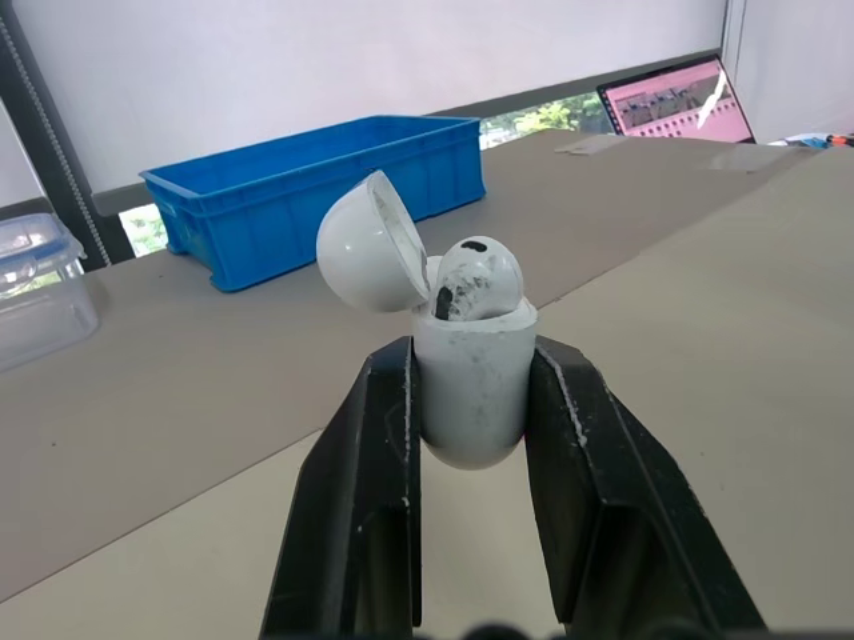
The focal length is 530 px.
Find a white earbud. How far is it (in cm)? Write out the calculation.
Position in the image: (478, 280)
Edges: (437, 278), (522, 278)
Size in pixels = 522 - 437 = 85 px
Real size ≈ 1.3 cm
Depth = focal length * real size / size in pixels = 530 * 1.3 / 85 = 8.1 cm
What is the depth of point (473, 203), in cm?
57.3
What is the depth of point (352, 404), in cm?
7.3
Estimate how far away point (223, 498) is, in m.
0.230
